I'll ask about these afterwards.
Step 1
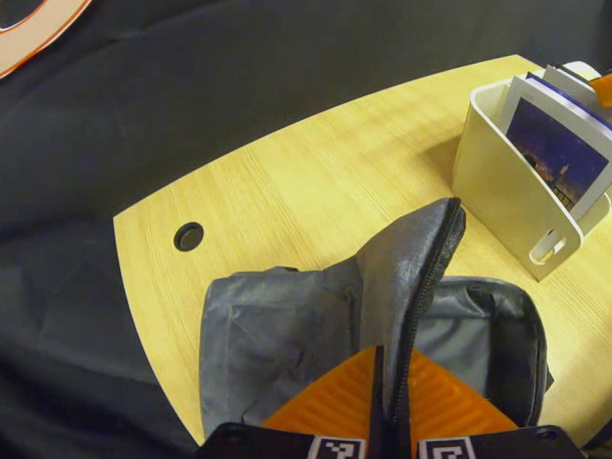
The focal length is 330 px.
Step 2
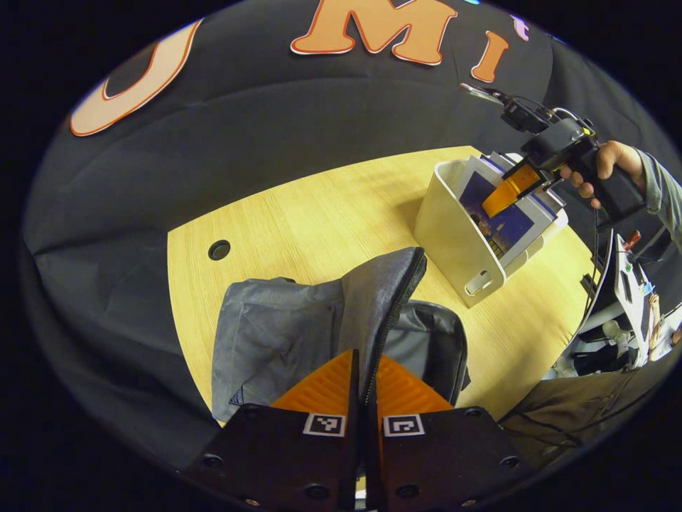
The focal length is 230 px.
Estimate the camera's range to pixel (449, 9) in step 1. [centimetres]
44.1 cm
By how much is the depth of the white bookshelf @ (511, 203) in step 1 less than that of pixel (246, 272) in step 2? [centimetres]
8.2 cm
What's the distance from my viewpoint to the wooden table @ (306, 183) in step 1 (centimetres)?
52.3 cm
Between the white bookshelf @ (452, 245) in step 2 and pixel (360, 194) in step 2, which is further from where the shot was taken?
pixel (360, 194) in step 2
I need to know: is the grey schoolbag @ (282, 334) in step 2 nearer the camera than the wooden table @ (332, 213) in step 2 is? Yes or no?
yes
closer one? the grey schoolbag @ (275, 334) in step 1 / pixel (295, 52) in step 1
the grey schoolbag @ (275, 334) in step 1
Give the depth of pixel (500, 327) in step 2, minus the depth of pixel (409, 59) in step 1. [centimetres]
-19.0 cm
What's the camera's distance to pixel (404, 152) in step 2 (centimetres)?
64.9 cm
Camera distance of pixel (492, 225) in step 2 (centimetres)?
29.9 cm
